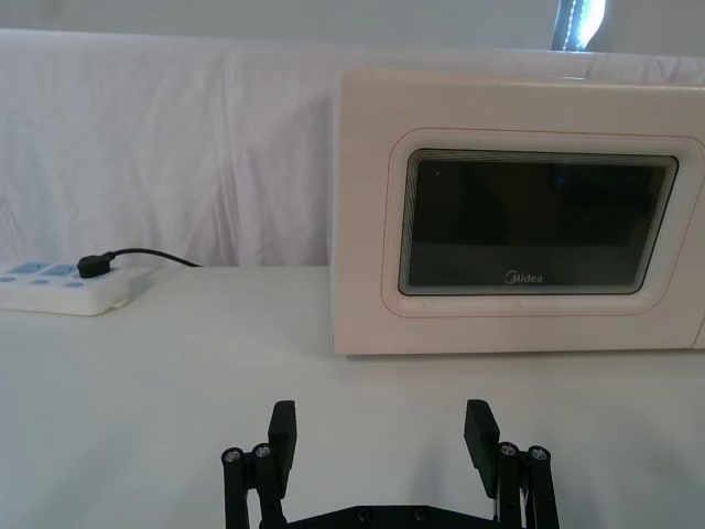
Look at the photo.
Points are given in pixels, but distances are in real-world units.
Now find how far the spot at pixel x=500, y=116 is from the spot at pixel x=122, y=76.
20.2 inches
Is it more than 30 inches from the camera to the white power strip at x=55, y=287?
nope
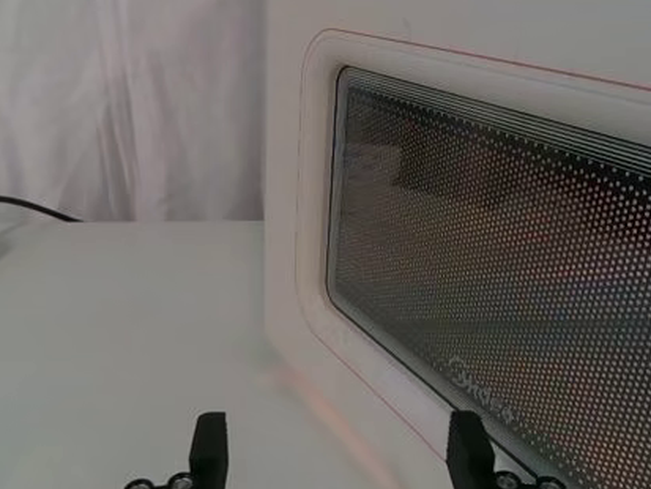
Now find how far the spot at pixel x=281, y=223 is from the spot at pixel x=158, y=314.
5.9 inches
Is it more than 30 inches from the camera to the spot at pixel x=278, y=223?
nope
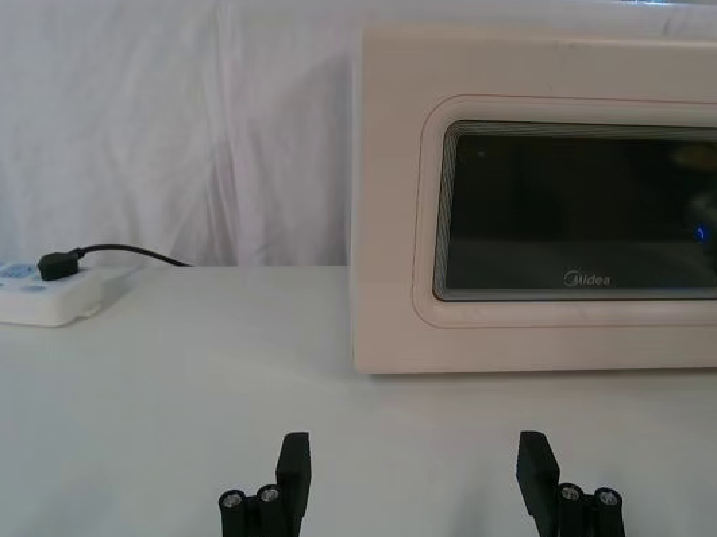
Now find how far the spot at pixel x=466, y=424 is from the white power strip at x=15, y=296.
15.8 inches
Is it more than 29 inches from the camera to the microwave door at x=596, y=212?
nope
